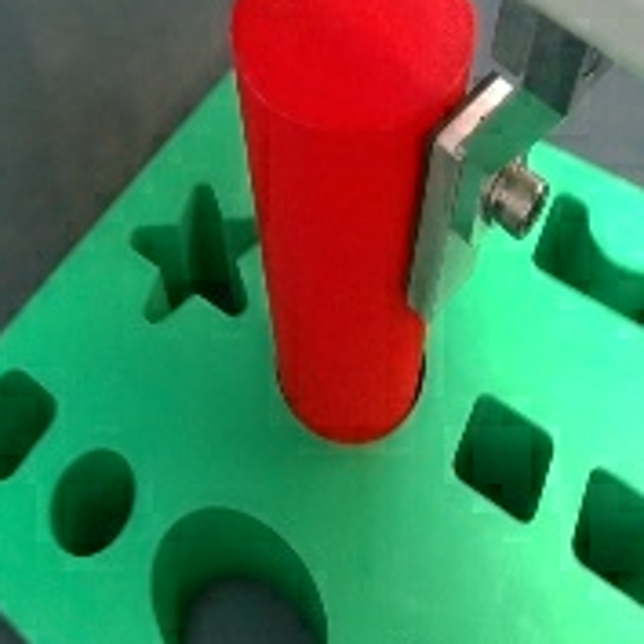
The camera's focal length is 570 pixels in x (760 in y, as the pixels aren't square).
Camera-to-spot at pixel column 158, row 180 range? [cm] Number only. 24.0
How far do you reckon the spot at pixel column 176, row 427 is from the spot at pixel column 107, row 260? [cm] Number only. 6.5
Could you work out the distance between the spot at pixel column 158, row 180 and the spot at pixel column 336, row 478? [cm] Number only. 12.6
Could you figure out which of the spot at pixel column 107, row 260 and the spot at pixel column 194, row 416 is farther away? spot at pixel column 107, row 260
From the camera, how far is the spot at pixel column 176, row 427? [cm] Number only. 18.9
How far off is the spot at pixel column 147, row 547 from whoever took this picture? [cm] Number only. 17.1
Depth to the spot at pixel column 402, row 438, please. [cm] Number only. 18.7
